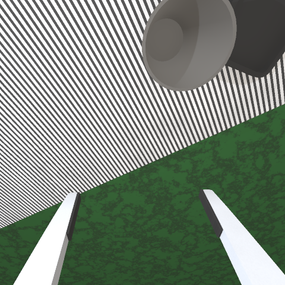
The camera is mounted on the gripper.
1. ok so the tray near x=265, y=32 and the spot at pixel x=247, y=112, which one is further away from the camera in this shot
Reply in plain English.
the spot at pixel x=247, y=112
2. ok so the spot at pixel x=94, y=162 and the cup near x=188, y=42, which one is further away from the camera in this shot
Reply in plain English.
the spot at pixel x=94, y=162
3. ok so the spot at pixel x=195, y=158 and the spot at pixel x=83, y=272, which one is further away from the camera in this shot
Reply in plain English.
the spot at pixel x=83, y=272
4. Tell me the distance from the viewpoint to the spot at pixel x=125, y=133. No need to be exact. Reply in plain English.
13 in, roughly.
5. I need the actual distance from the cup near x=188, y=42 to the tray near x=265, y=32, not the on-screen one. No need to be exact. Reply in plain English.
They're about 4 in apart.
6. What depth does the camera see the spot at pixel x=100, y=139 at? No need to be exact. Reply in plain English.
The depth is 13 in.
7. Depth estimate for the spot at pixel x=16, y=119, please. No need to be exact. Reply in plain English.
Estimated at 11 in.
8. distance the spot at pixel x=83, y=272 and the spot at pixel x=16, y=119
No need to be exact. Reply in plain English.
It comes to 91 in.
